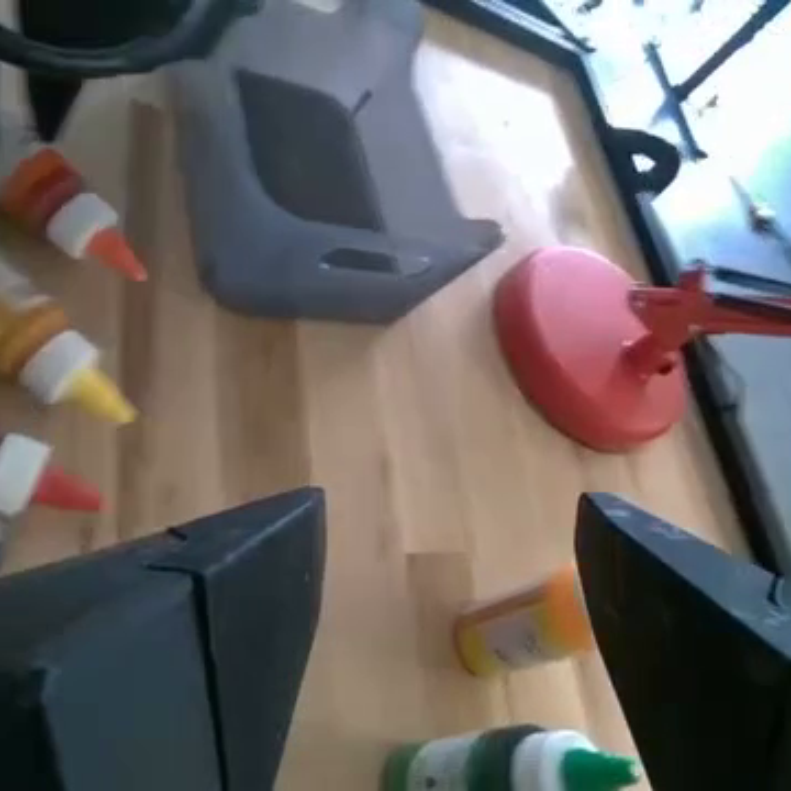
Prompt: Where does the green bottle seen at 508,759 sit, left or right, with respect to the gripper? Use a full sentence.
Response: With respect to the fingers, the green bottle seen at 508,759 is located on the right.

Prompt: Where does the orange cap seen at 108,249 sit, left or right, with respect to the gripper? Use a full sentence.
Response: With respect to the fingers, the orange cap seen at 108,249 is located on the left.

Prompt: Where does the yellow cap seen at 95,392 sit, left or right, with respect to the gripper? Use a full sentence.
Response: With respect to the fingers, the yellow cap seen at 95,392 is located on the left.

